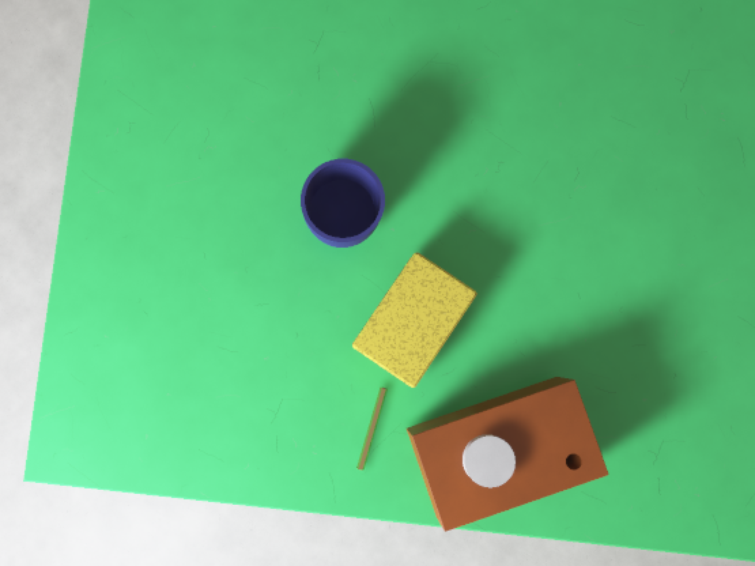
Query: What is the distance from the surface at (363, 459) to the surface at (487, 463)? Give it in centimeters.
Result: Approximately 11.9 cm
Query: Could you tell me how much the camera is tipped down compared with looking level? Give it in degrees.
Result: Approximately 85 degrees
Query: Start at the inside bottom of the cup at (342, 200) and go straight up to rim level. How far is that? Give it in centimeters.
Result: Approximately 6.2 cm
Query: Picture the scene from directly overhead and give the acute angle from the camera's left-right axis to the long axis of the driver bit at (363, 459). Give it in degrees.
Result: Approximately 74 degrees
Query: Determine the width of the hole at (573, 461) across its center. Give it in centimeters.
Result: Approximately 1.3 cm
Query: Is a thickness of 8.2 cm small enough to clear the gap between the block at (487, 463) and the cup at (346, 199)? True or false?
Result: True
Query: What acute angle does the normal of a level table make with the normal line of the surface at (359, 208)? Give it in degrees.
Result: Approximately 0 degrees
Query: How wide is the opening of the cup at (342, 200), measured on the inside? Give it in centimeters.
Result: Approximately 6.5 cm
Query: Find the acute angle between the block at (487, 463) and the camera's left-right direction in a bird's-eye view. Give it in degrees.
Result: Approximately 19 degrees
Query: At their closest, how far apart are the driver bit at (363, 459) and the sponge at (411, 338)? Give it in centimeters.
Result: Approximately 1.3 cm
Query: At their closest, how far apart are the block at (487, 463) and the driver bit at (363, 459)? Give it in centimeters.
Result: Approximately 2.6 cm
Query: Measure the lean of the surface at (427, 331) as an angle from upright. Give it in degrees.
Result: Approximately 90 degrees
